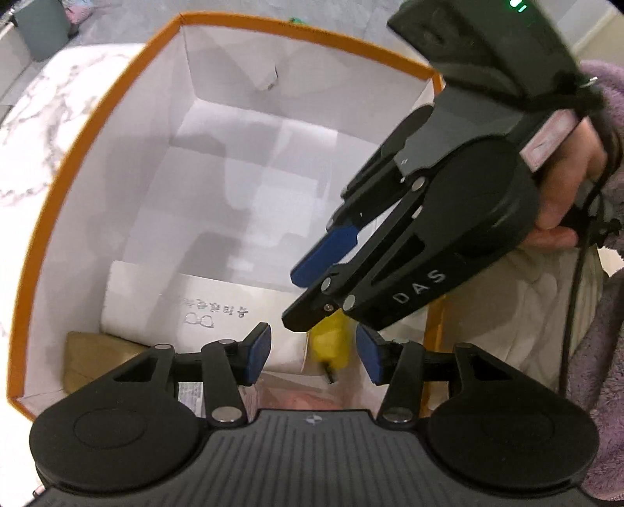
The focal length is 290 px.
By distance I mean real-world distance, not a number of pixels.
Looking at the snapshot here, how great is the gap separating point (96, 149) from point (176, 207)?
0.082m

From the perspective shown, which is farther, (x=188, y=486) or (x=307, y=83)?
(x=307, y=83)

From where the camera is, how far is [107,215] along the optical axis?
0.158 metres

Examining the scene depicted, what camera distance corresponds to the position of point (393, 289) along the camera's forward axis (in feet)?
0.279

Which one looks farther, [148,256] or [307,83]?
[307,83]

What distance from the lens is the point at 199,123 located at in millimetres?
219

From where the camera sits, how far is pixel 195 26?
0.531 feet

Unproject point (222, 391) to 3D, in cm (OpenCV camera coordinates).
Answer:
(-2.4, 3.5, 7.1)

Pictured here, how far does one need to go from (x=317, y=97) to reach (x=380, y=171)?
13.7 centimetres

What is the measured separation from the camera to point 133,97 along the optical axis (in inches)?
5.60

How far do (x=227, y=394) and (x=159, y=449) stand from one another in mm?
28

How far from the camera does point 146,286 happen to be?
0.157 meters

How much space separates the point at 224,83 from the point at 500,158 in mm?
253

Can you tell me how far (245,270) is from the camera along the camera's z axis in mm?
199

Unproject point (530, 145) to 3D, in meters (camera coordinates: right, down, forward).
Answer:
(0.065, -0.034, 0.064)

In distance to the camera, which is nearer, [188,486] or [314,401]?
[188,486]

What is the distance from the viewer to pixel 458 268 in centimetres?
7.0
